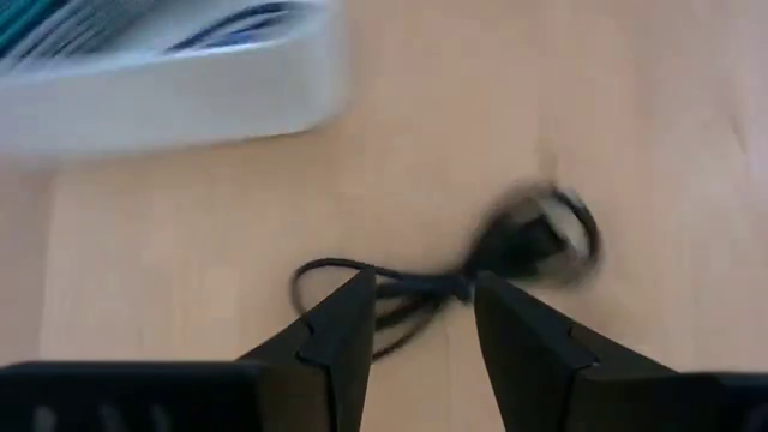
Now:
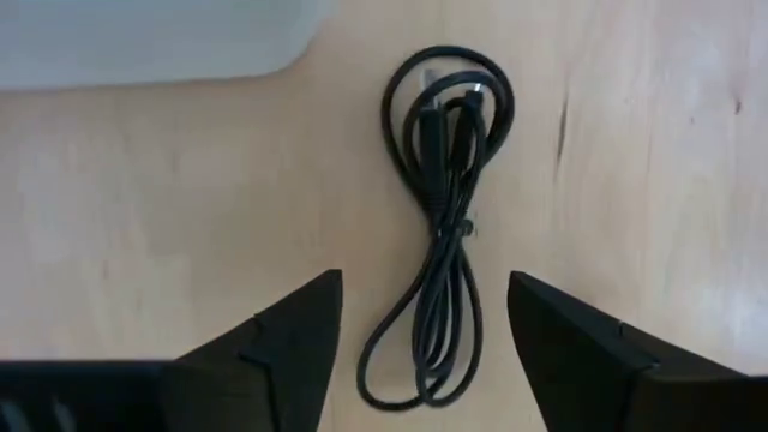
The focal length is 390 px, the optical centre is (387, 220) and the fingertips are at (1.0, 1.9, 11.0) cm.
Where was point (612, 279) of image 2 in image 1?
[637, 316]
